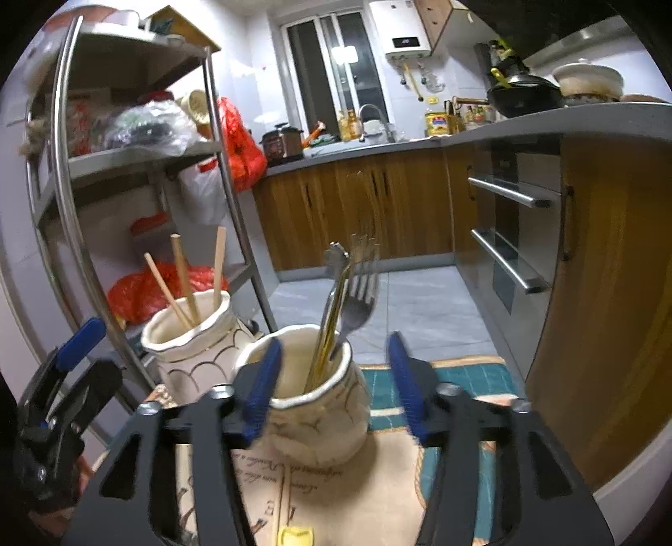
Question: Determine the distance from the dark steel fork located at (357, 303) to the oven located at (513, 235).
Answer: 26.8 inches

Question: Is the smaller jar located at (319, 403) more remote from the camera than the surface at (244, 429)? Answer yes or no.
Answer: yes

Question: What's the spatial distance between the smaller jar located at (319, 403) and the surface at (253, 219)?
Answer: 62.4 inches

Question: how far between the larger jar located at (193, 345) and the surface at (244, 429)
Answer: 4.2 inches

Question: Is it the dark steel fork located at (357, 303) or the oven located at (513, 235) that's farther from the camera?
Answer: the oven

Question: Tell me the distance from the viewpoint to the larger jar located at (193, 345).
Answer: 5.7 inches

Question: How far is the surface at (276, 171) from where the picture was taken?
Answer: 56.9 inches

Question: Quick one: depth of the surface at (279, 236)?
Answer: 65.3 inches

